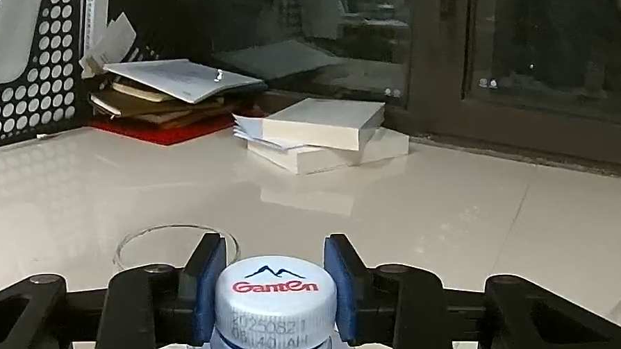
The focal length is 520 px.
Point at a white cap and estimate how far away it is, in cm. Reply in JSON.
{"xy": [275, 305], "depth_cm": 10.0}
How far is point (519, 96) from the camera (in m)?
0.857
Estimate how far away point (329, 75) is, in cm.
108.3
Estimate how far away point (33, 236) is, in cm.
52.9
